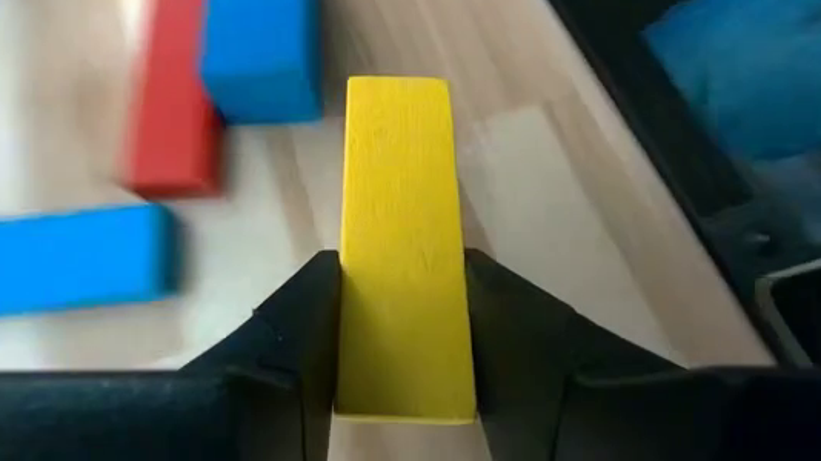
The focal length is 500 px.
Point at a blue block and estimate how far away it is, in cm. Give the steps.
Location: (83, 258)
Opposite edges: (24, 218), (34, 311)
Size in pixels = sqrt((34 - 24)^2 + (311 - 218)^2) = 94 px
Physical size ≈ 2.5 cm
Distance from the camera = focal length * physical size / size in pixels = 500 * 2.5 / 94 = 13.3 cm
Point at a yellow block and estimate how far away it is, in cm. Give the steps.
Location: (405, 340)
Opposite edges: (340, 248), (461, 251)
Size in pixels = sqrt((461 - 340)^2 + (251 - 248)^2) = 121 px
Physical size ≈ 2.4 cm
Distance from the camera = focal length * physical size / size in pixels = 500 * 2.4 / 121 = 9.9 cm
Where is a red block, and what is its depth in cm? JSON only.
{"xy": [176, 129], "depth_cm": 13.9}
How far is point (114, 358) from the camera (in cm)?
13.1
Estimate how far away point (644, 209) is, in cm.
13.8
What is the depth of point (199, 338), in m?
0.13
